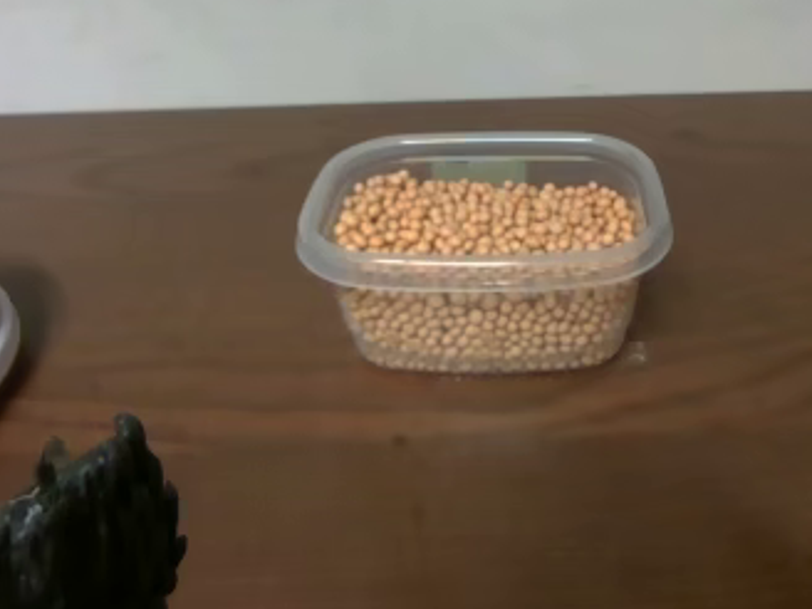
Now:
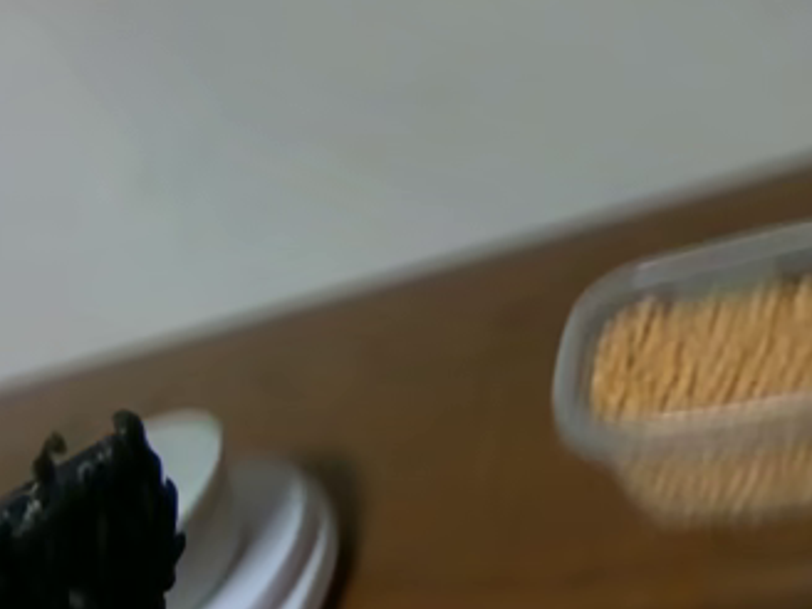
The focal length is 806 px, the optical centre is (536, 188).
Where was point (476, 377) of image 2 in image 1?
[206, 220]
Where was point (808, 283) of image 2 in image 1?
[548, 190]
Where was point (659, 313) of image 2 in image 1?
[411, 186]
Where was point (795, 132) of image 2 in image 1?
[566, 72]
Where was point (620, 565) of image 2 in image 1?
[323, 398]
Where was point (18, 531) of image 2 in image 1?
on the gripper
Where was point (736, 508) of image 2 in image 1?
[444, 361]
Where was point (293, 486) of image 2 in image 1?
out of view
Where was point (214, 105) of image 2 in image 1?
out of view
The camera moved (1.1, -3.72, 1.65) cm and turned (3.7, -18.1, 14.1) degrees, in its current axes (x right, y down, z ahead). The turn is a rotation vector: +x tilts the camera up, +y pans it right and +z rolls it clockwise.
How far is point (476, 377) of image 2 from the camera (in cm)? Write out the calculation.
In image 1: (206, 220)
Lens distortion: small
With the camera's turn undone = (206, 220) rotated by (-3.7, 18.1, -14.1) degrees = (496, 313)
Disparity in y = 313 - 377 = -64 px
Pixels from centre = 313 - 188 = 125 px
Depth = (focal length * move down - pixels from centre * move ahead) / disparity = (806 * (-3.72) - 125 * 1.65) / (-64) = (-2998.32 - 206.25) / (-64) = -3204.57 / (-64) = 50.1 cm
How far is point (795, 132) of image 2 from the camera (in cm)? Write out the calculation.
In image 1: (566, 72)
Lens distortion: small
With the camera's turn undone = (566, 72) rotated by (-3.7, 18.1, -14.1) degrees = (804, 83)
Disparity in y = 83 - 132 = -49 px
Pixels from centre = 83 - 188 = -105 px
Depth = (focal length * move down - pixels from centre * move ahead) / disparity = (806 * (-3.72) - (-105) * 1.65) / (-49) = (-2998.32 - (-173.25)) / (-49) = -2825.07 / (-49) = 57.7 cm
